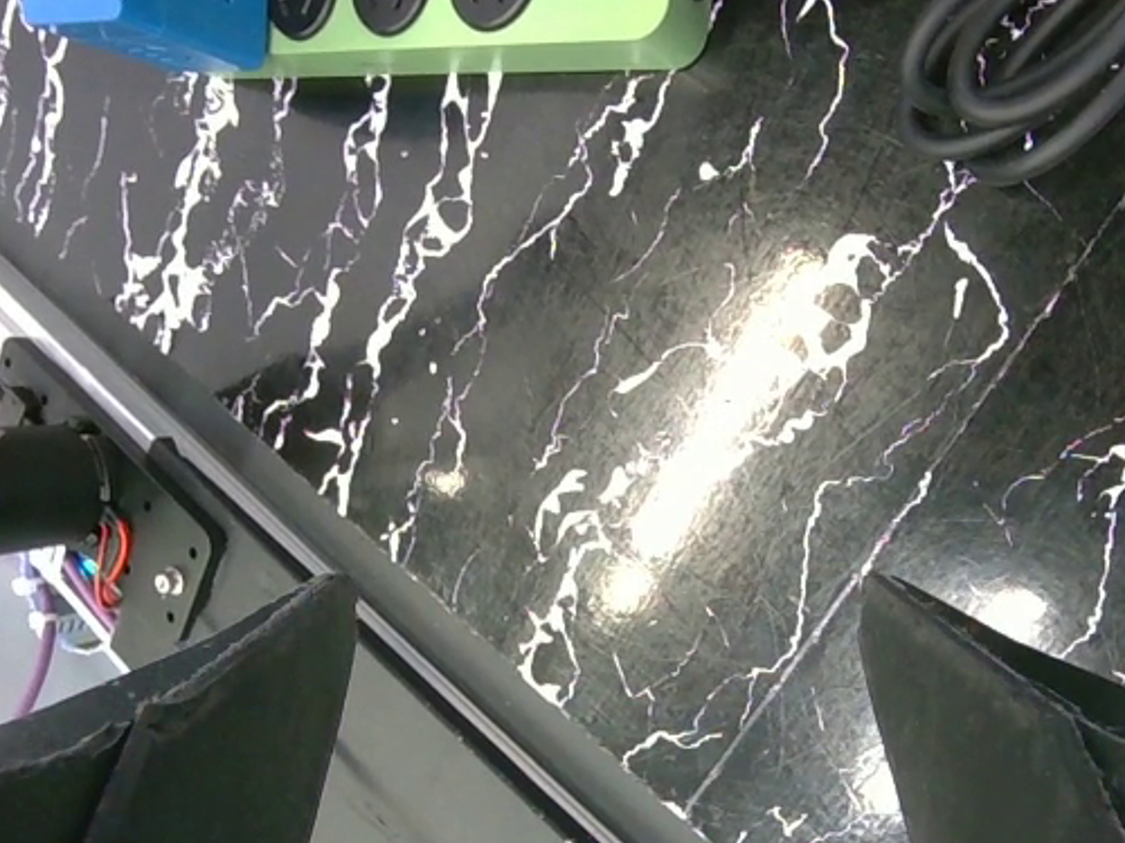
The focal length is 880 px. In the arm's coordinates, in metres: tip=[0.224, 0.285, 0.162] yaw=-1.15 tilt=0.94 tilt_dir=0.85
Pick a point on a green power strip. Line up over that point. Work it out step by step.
Green power strip: at (482, 41)
Where the gripper would land: (843, 520)
Error right in the picture: about -0.110 m
Error up in the picture: about 0.160 m
Picture right, in the arm's axes = (cos(yaw), sin(yaw)) = (cos(-1.15), sin(-1.15)) = (0.408, -0.913)
Picture up, in the arm's axes = (-sin(yaw), cos(yaw)) = (0.913, 0.408)
Move = error right * picture right + error up * picture up = -0.110 * (0.408, -0.913) + 0.160 * (0.913, 0.408) = (0.101, 0.166) m
New position = tip + move = (0.224, 0.285) + (0.101, 0.166) = (0.325, 0.451) m
Distance to move = sqrt(0.101^2 + 0.166^2) = 0.194 m
Lined up before the move (within 0.02 m)? 0.194 >= 0.02, so no
